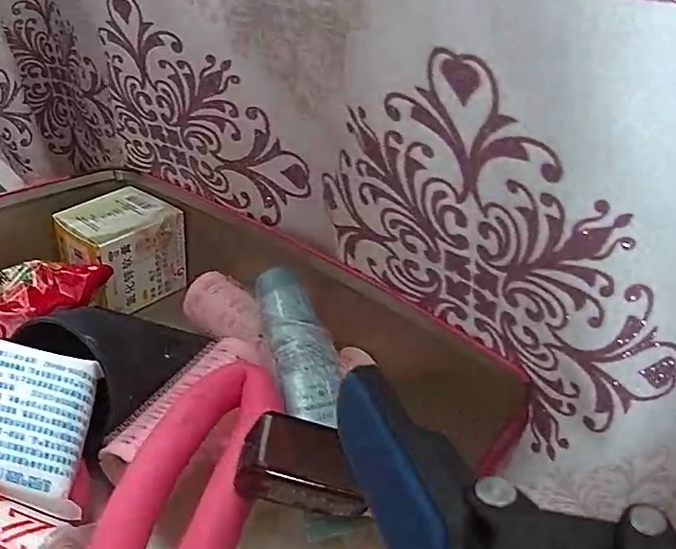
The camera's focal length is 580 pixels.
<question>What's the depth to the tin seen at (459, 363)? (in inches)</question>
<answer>7.8 inches.</answer>
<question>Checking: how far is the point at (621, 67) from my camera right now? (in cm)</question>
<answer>10.4 centimeters.</answer>
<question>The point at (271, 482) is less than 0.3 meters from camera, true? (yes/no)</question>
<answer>Yes.</answer>
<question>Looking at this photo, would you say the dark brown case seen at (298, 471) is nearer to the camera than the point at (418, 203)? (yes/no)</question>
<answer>Yes.</answer>
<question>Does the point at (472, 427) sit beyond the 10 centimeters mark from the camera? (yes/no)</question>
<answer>Yes.</answer>
